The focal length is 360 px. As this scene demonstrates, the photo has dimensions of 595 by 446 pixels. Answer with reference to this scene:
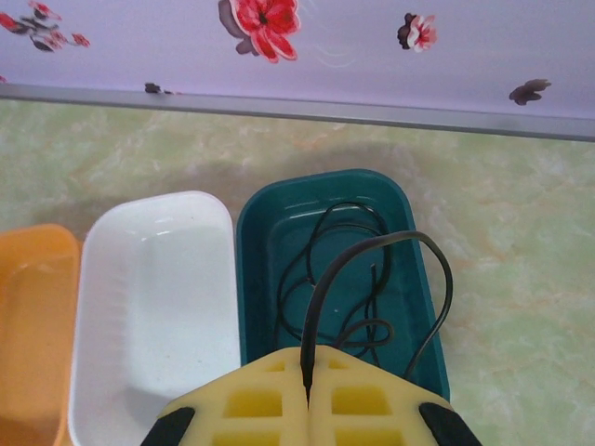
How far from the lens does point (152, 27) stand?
0.413m

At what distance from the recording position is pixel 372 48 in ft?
1.244

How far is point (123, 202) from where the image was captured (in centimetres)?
46.1

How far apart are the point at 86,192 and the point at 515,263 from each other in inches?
20.32

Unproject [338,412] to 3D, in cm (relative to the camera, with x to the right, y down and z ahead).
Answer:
(0.8, 3.7, 7.1)

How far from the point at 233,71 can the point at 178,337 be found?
0.327m

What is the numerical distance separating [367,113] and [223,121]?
0.186 metres

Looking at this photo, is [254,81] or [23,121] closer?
[254,81]

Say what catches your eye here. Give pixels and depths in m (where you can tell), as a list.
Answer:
- teal tray [248,279]: 0.344 m
- black cable [321,288]

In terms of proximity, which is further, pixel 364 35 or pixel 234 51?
pixel 234 51

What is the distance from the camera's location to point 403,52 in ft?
1.231

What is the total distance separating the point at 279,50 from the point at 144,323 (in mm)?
342

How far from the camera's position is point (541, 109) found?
40.7cm

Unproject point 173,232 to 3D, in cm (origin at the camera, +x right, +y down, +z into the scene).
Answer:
(-14.8, 1.1, 42.3)

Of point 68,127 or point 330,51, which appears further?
point 68,127

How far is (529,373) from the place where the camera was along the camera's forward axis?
1.067 ft

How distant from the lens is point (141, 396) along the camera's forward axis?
375 mm

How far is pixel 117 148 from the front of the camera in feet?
1.608
